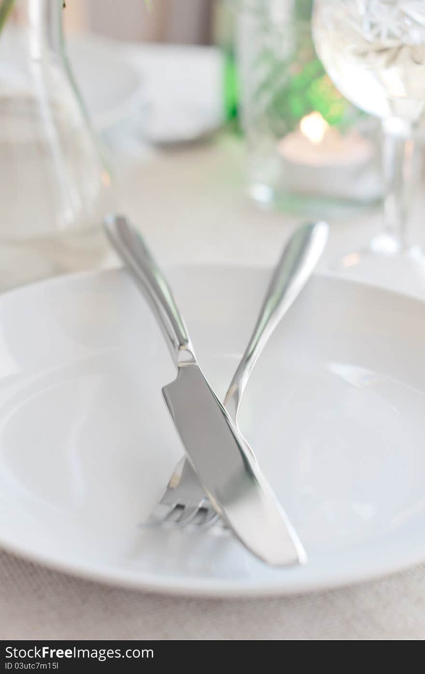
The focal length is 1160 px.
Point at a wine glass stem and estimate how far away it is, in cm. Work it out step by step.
Pixel: (397, 184)
Edges: (394, 251), (399, 119)
Apparent size = √((399 − 394)² + (251 − 119)²) = 132 px
Real size ≈ 7.6 cm
Distance from the camera = focal length × real size ÷ apparent size = 1160 × 7.6 ÷ 132 = 66.8 cm
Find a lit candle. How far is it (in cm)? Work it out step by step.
Pixel: (326, 159)
Edges: (280, 140), (378, 186)
Apparent size = √((378 − 280)² + (186 − 140)²) = 108 px
Real size ≈ 6.8 cm
Distance from the camera = focal length × real size ÷ apparent size = 1160 × 6.8 ÷ 108 = 73.0 cm
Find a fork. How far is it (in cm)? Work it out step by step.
Pixel: (271, 313)
Edges: (172, 526), (320, 222)
Apparent size = √((320 − 172)² + (526 − 222)²) = 338 px
Real size ≈ 15.8 cm
Distance from the camera = focal length × real size ÷ apparent size = 1160 × 15.8 ÷ 338 = 54.2 cm
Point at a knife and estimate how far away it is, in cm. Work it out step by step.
Pixel: (209, 420)
Edges: (112, 215), (276, 566)
Apparent size = √((276 − 112)² + (566 − 215)²) = 387 px
Real size ≈ 15.7 cm
Distance from the camera = focal length × real size ÷ apparent size = 1160 × 15.7 ÷ 387 = 47.1 cm
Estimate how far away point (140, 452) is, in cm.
49.3
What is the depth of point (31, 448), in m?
0.489
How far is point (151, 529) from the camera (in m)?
0.453
